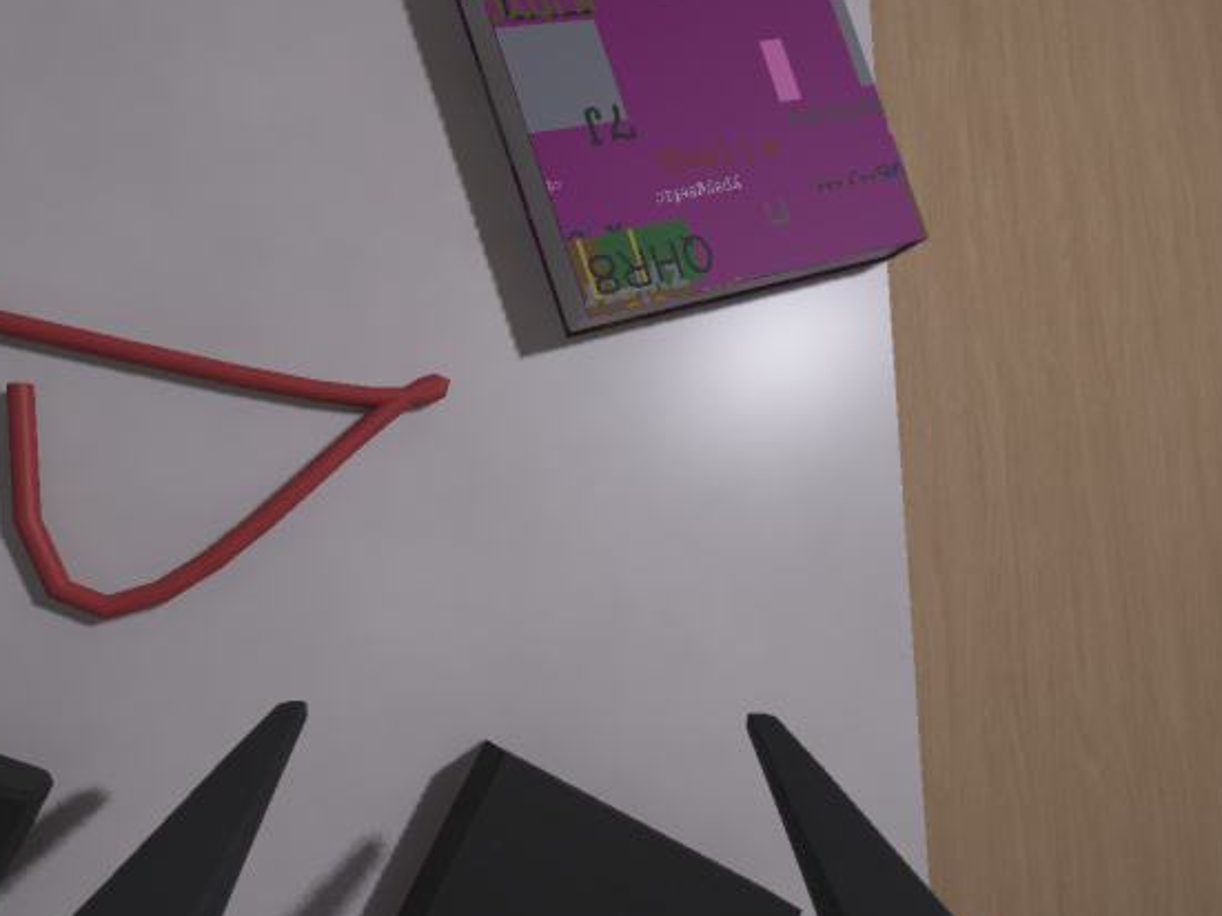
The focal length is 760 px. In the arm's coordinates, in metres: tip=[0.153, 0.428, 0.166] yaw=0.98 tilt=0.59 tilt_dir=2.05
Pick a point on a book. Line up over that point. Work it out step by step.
Book: at (673, 92)
Going straight down, the gripper lands at: (457, 681)
Error right in the picture ≈ 0.068 m
Error up in the picture ≈ 0.212 m
Picture right, in the arm's axes = (cos(yaw), sin(yaw)) = (cos(0.98), sin(0.98)) = (0.557, 0.830)
Picture up, in the arm's axes = (-sin(yaw), cos(yaw)) = (-0.830, 0.557)
Move = error right × picture right + error up × picture up = 0.068 × (0.557, 0.830) + 0.212 × (-0.830, 0.557) = (-0.138, 0.175) m
Goal = tip + move = (0.153, 0.428) + (-0.138, 0.175) = (0.015, 0.603) m
Distance to move = √((-0.138)² + 0.175²) = 0.223 m
Lined up before the move (within 0.02 m)? 0.223 ≥ 0.02, so no
